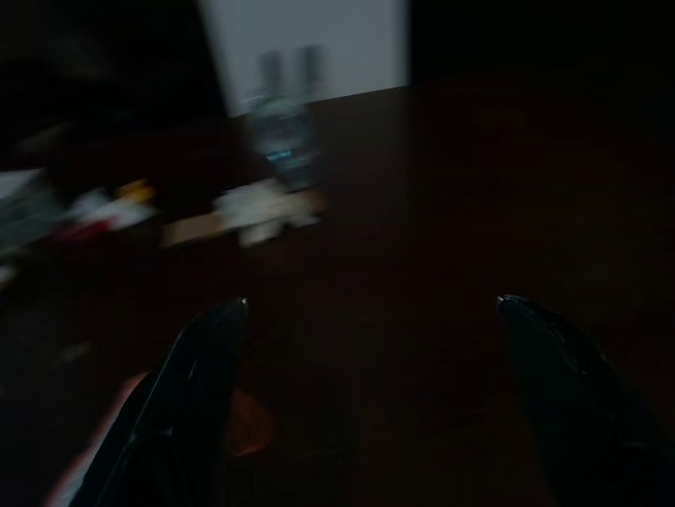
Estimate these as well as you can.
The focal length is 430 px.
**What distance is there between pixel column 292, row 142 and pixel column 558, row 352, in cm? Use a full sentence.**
Pixel column 558, row 352 lies at a distance from pixel column 292, row 142 of about 43.8 centimetres.

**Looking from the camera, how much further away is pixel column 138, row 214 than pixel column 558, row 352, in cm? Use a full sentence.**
The extra depth of pixel column 138, row 214 over pixel column 558, row 352 is 37.8 centimetres.

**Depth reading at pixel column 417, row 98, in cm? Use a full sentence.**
The camera sees pixel column 417, row 98 at a depth of 75.2 centimetres.

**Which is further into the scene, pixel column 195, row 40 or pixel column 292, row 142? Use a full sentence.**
Seen from the camera, of pixel column 195, row 40 and pixel column 292, row 142 the further one is pixel column 195, row 40.

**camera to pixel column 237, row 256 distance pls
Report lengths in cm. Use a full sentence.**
In camera coordinates, pixel column 237, row 256 has a depth of 39.6 centimetres.

